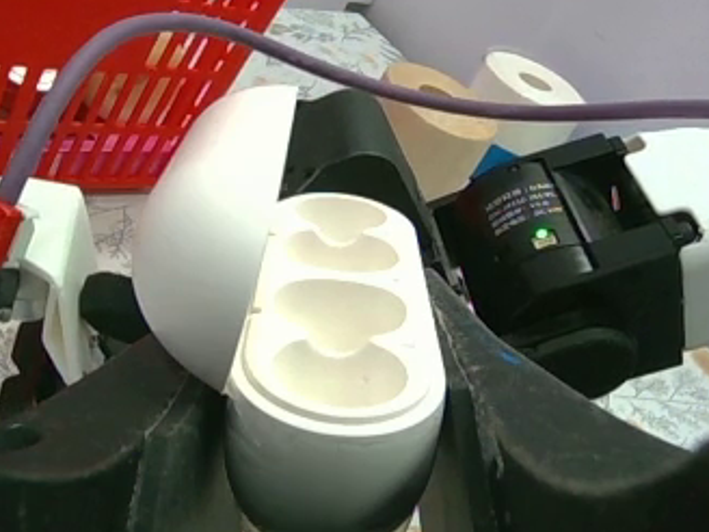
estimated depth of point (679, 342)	29 cm
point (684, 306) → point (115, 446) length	24 cm
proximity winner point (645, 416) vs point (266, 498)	point (266, 498)
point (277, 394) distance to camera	9 cm
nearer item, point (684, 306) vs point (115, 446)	point (115, 446)
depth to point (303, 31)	94 cm
